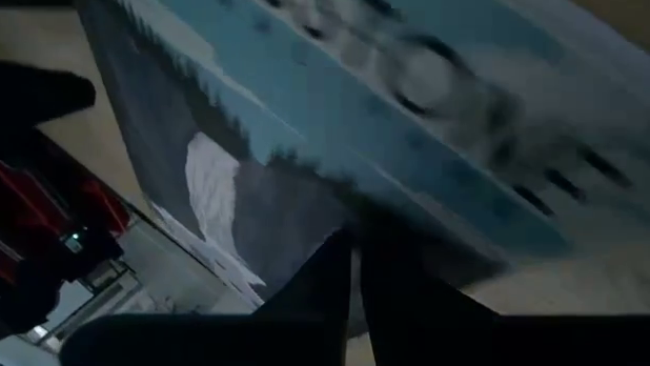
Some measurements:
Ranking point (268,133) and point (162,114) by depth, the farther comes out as point (162,114).
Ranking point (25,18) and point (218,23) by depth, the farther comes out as point (25,18).
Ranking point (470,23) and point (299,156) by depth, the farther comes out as point (299,156).
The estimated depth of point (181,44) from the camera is 96 millimeters.
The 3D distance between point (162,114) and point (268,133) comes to 61 millimeters.
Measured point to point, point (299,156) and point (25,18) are 153 millimeters apart.
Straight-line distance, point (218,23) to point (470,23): 59 millimeters.
